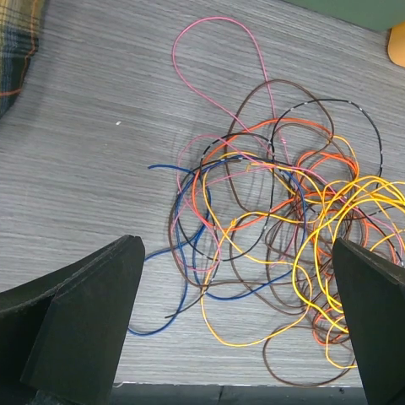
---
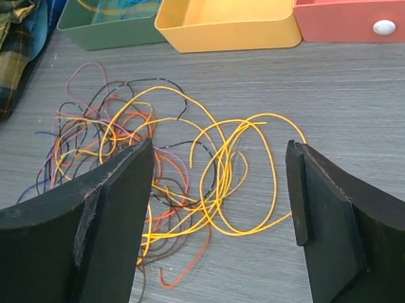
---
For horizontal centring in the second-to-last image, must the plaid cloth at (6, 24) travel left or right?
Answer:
right
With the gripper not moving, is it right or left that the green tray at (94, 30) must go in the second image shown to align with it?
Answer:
right
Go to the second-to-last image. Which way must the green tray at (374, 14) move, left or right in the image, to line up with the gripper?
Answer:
left
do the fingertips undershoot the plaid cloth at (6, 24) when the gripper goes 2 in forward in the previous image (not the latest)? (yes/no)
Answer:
yes
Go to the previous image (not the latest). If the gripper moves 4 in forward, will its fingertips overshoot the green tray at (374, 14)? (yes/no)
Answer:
no
